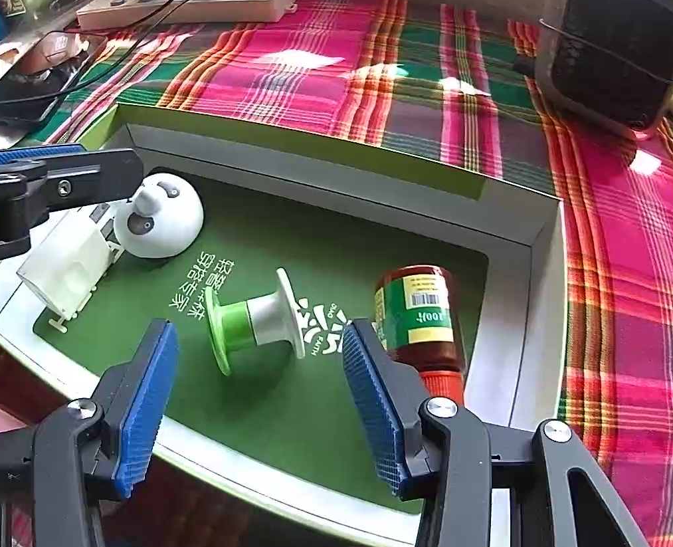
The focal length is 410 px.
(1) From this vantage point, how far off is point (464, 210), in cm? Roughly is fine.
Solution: 18 centimeters
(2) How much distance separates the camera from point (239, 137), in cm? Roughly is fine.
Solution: 19 centimeters
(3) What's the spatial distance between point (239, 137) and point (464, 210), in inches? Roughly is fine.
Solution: 5 inches
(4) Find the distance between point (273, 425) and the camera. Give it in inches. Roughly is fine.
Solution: 6 inches
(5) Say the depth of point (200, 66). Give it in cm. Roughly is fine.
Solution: 27 centimeters
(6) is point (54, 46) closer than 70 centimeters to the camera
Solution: yes
